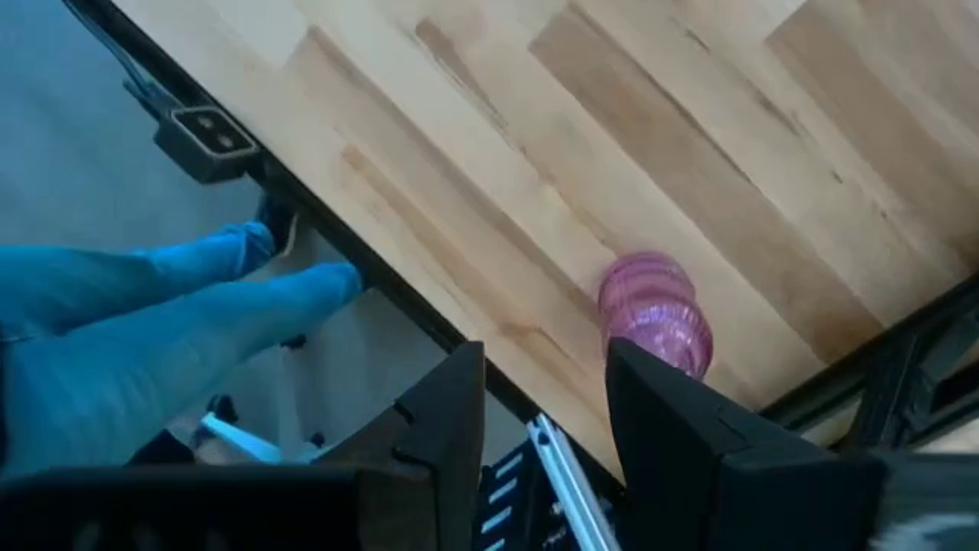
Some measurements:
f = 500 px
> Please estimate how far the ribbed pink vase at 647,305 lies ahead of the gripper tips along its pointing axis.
Roughly 16.2 cm ahead of the tips.
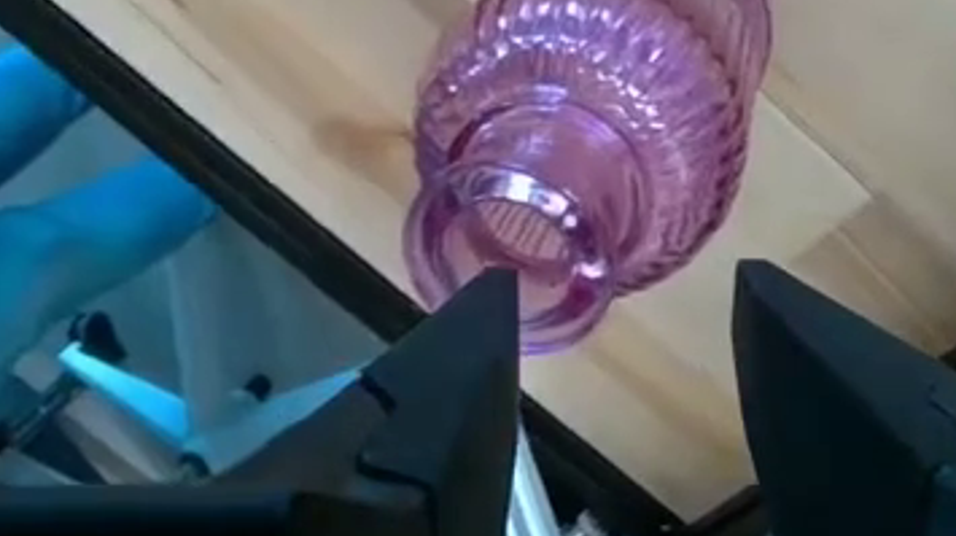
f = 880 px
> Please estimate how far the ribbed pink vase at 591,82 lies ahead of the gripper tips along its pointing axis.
Roughly 3.6 cm ahead of the tips.
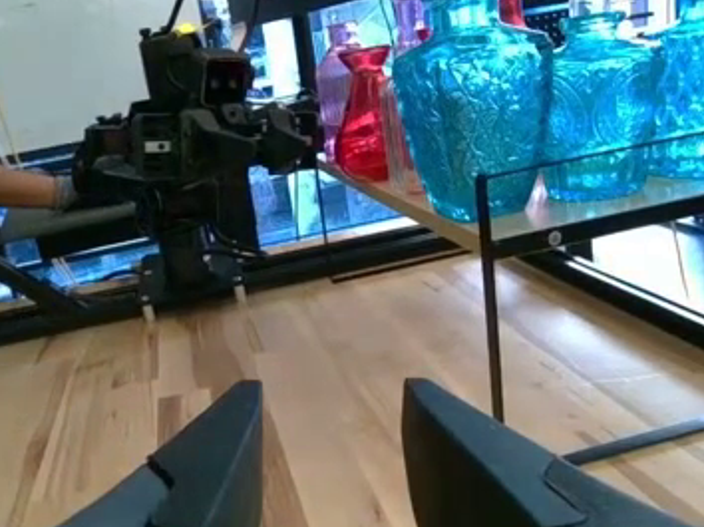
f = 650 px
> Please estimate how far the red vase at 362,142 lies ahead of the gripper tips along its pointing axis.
Roughly 43.9 cm ahead of the tips.
